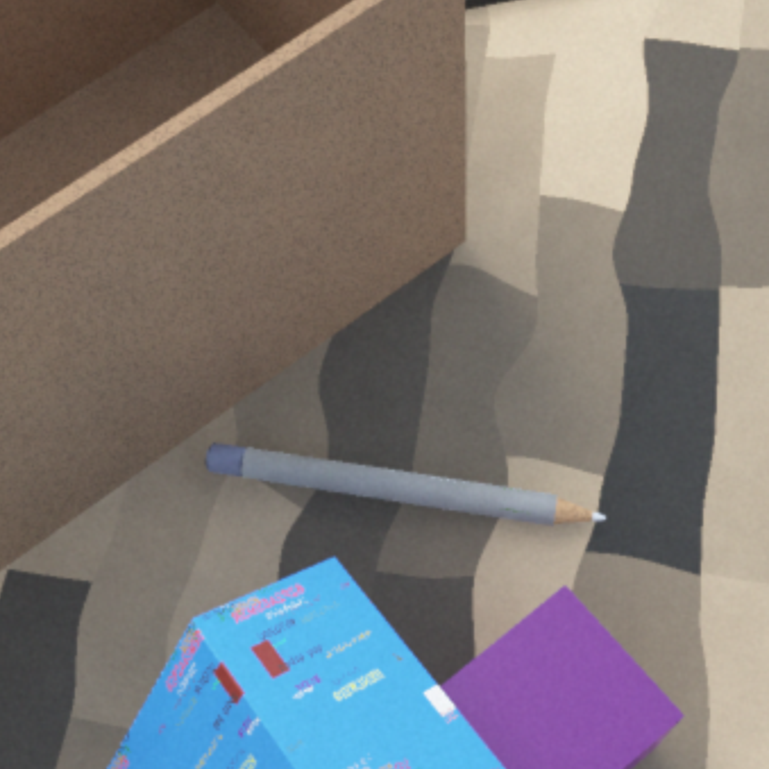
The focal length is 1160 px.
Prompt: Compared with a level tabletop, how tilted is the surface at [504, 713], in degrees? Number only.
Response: 0

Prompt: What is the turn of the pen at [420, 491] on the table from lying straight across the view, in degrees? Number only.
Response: 10

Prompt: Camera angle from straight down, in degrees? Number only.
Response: 26

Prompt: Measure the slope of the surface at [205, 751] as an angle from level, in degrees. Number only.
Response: 52

